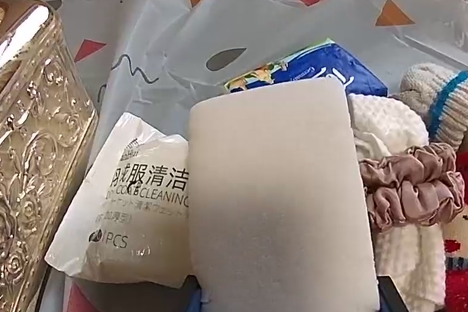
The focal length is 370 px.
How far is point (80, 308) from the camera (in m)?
0.141
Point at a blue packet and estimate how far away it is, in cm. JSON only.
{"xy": [313, 67], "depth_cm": 19.6}
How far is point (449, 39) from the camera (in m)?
0.256
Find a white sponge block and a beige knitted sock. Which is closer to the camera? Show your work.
White sponge block: at (280, 221), depth ≈ 11.1 cm
Beige knitted sock: at (465, 107), depth ≈ 17.0 cm
Depths: 11.1 < 17.0
Closer to the camera: white sponge block
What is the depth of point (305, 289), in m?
0.104
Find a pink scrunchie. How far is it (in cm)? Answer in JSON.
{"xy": [409, 185], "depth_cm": 14.8}
